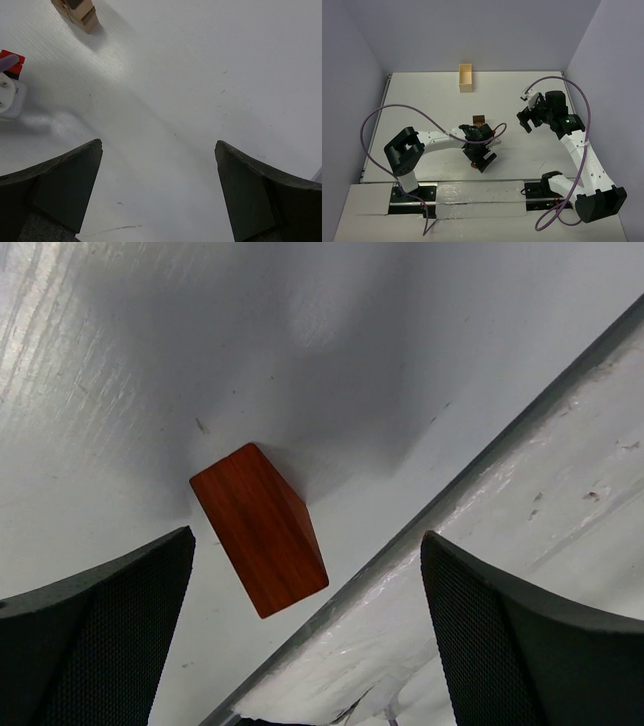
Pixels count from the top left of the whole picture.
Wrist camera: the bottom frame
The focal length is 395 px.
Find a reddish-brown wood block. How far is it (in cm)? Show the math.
Location: (259, 528)
Edge pixels: (227, 456), (302, 598)
Size in the image = √((302 - 227)² + (598 - 456)²) = 161 px
Actual size ≈ 5.7 cm
Distance = focal length · actual size / size in the image = 395 · 5.7 / 161 = 14.0 cm
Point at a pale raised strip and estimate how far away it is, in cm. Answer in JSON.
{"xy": [524, 494], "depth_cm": 19.1}
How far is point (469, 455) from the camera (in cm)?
17.1
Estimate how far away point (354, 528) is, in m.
0.186
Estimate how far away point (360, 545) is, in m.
0.195
